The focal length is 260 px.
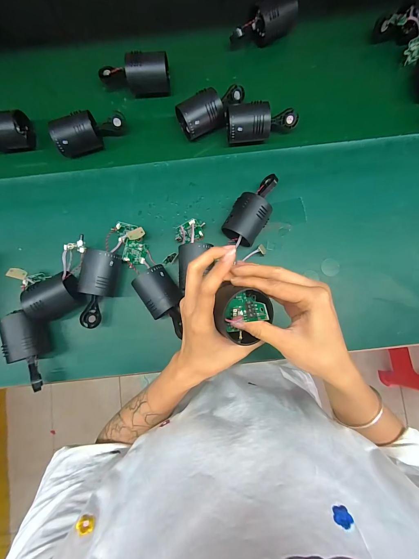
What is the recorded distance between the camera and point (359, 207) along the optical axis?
433 mm

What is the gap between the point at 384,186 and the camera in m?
0.434

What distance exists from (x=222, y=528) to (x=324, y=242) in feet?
1.268

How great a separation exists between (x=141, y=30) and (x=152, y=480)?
3.921ft

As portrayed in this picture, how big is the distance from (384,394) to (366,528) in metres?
1.233

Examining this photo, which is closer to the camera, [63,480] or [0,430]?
[63,480]

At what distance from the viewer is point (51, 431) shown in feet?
3.649

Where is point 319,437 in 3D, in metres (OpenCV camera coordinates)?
(0.104, 0.149, 0.247)

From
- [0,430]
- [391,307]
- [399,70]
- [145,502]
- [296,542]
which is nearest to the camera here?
[296,542]

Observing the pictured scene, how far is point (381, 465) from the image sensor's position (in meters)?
0.237

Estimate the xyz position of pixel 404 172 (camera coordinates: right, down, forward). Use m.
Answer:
(0.328, -0.180, 0.438)

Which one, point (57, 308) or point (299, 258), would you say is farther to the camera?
point (299, 258)

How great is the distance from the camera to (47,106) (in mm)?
872

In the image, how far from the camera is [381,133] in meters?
0.444

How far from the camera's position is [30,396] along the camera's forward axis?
3.689 feet

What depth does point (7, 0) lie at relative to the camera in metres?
0.680

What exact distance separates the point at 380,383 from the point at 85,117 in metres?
1.387

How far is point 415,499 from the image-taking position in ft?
0.662

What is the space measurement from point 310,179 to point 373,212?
11.6 centimetres

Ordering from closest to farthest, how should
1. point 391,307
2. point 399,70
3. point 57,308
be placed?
point 57,308, point 391,307, point 399,70

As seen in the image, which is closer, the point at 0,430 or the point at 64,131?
the point at 64,131

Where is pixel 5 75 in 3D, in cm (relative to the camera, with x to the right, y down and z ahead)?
(-60.7, -60.6, 77.6)

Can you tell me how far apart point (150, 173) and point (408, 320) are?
18.96 inches
